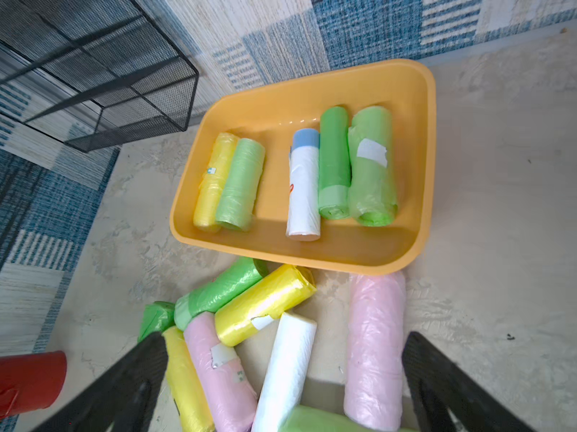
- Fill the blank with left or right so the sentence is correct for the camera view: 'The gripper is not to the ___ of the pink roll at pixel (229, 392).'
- Left
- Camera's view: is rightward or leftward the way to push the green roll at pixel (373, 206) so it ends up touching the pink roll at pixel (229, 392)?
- Leftward
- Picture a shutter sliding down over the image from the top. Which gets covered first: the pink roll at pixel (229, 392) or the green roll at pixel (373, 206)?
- The green roll
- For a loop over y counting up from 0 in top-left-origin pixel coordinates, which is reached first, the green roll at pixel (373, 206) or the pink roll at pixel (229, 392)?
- The green roll
